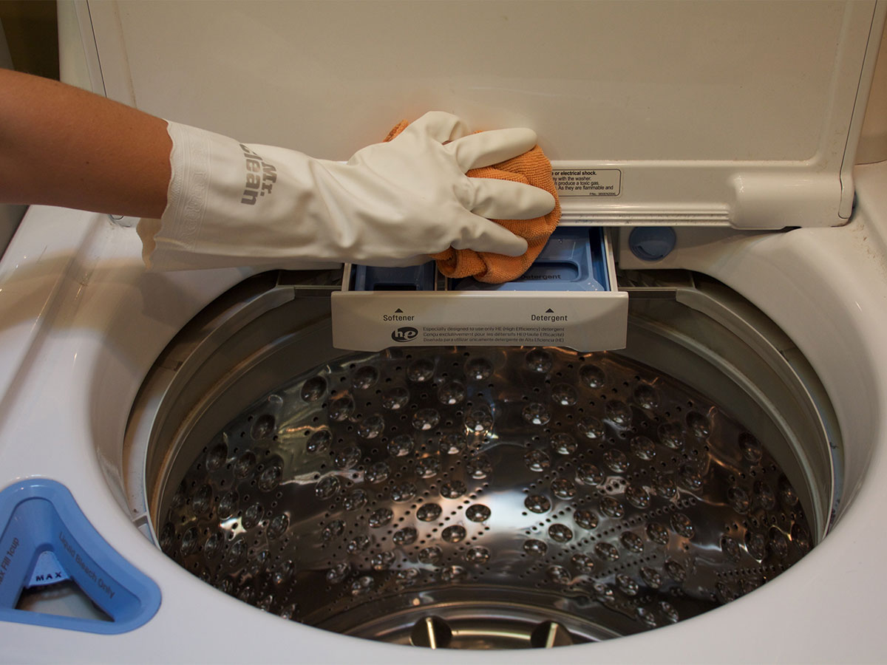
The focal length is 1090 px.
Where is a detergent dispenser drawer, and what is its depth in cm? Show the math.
Pixel: (488, 309)
Endpoints: (334, 315), (624, 293)
Size in pixels = √((624 − 334)² + (315 − 293)²) = 291 px
Physical size ≈ 21.0 cm
Depth = focal length × physical size ÷ size in pixels = 1090 × 21.0 ÷ 291 = 78.7 cm
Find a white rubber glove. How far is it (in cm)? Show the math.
Pixel: (341, 200)
Endpoints: (138, 225), (542, 190)
Size in pixels = √((542 − 138)² + (225 − 190)²) = 406 px
Physical size ≈ 26.2 cm
Depth = focal length × physical size ÷ size in pixels = 1090 × 26.2 ÷ 406 = 70.3 cm
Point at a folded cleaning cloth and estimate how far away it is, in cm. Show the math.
Pixel: (520, 227)
Endpoints: (480, 280), (536, 145)
Size in pixels = √((536 − 480)² + (280 − 145)²) = 146 px
Physical size ≈ 10.3 cm
Depth = focal length × physical size ÷ size in pixels = 1090 × 10.3 ÷ 146 = 76.9 cm
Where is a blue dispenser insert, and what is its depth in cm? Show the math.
Pixel: (545, 272)
Endpoints: (351, 284), (605, 260)
Size in pixels = √((605 − 351)² + (284 − 260)²) = 255 px
Physical size ≈ 18.9 cm
Depth = focal length × physical size ÷ size in pixels = 1090 × 18.9 ÷ 255 = 80.8 cm
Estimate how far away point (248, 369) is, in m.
0.863
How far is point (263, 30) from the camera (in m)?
0.730
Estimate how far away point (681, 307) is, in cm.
88.0
